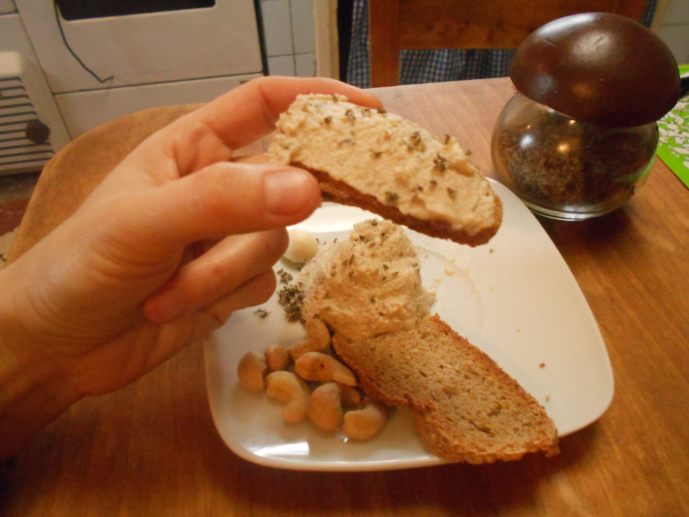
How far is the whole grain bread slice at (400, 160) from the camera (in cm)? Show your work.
Edge pixels: (276, 127), (503, 209)
True size ≈ 9.0 cm
Size in the image = √((503 − 276)² + (209 − 127)²) = 241 px
Focal length ≈ 580 px
Distance from the camera = focal length × true size / size in the image = 580 × 9.0 / 241 = 21.7 cm
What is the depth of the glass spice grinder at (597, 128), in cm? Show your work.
Edge pixels: (585, 12), (585, 219)
True size ≈ 11.9 cm
Size in the image = 219 − 12 = 207 px
Distance from the camera = focal length × true size / size in the image = 580 × 11.9 / 207 = 33.3 cm
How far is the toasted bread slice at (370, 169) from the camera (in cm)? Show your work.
Edge pixels: (276, 126), (501, 207)
True size ≈ 9.0 cm
Size in the image = √((501 − 276)² + (207 − 126)²) = 239 px
Distance from the camera = focal length × true size / size in the image = 580 × 9.0 / 239 = 21.8 cm
